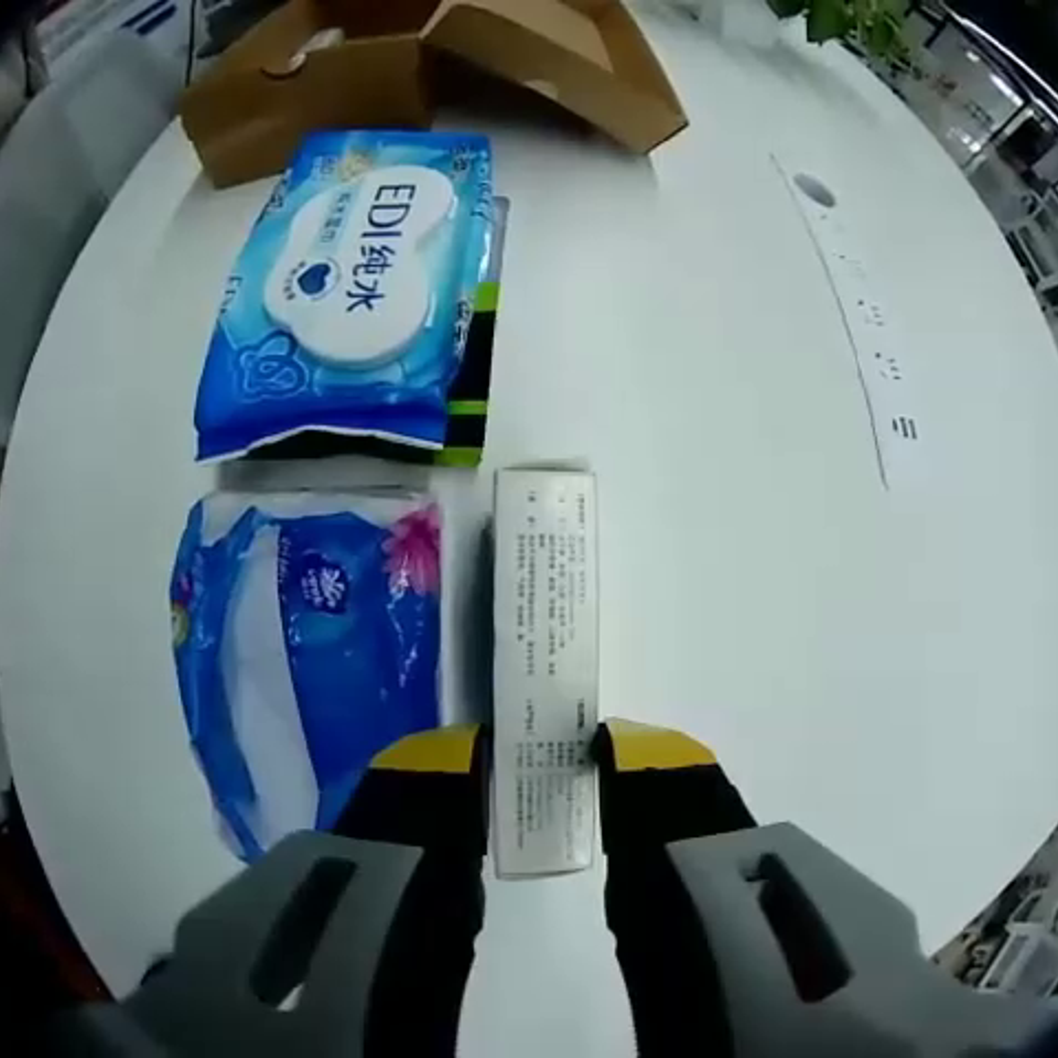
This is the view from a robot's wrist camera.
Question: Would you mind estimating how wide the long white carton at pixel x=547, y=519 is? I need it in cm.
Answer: The long white carton at pixel x=547, y=519: about 2.7cm.

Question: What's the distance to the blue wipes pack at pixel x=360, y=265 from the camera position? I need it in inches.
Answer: Its depth is about 6.1in.

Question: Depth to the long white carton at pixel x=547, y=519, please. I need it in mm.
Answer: Maybe 128mm.

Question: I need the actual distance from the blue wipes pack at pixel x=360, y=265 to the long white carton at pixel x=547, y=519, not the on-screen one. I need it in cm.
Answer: I get 12.7cm.

